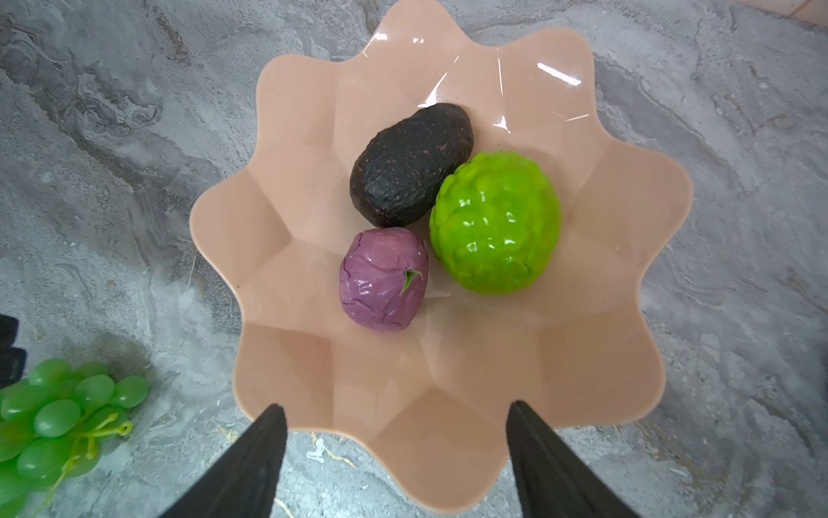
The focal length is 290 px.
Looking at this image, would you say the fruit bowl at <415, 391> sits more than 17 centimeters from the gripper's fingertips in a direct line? no
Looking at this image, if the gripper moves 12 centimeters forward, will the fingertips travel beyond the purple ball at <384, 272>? yes
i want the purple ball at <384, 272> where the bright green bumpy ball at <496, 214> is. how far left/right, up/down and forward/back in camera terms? 5.4 centimeters right, 2.7 centimeters up, 1.4 centimeters back
